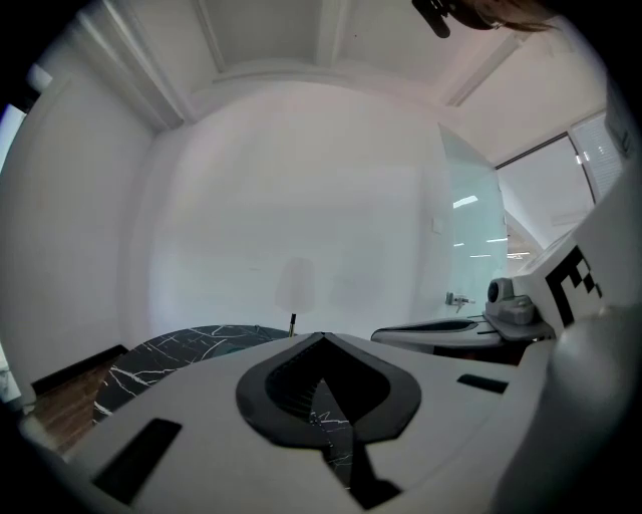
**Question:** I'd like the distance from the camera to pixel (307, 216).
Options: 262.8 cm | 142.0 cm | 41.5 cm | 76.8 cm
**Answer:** 76.8 cm

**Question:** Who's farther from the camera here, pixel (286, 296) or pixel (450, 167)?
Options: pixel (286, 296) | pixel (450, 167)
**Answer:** pixel (450, 167)

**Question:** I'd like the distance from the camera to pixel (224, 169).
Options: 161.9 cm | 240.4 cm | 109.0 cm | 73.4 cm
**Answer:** 73.4 cm

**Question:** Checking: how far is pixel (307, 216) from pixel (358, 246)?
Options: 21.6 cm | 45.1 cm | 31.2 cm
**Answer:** 31.2 cm

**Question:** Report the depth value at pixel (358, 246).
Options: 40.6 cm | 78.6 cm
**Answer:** 78.6 cm

